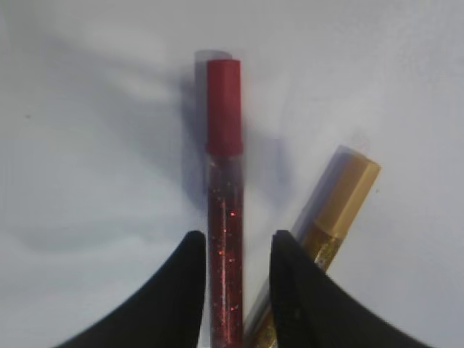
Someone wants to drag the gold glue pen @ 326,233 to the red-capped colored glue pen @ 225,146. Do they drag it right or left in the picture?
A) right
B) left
B
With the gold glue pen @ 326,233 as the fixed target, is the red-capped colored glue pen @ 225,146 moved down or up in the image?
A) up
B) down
B
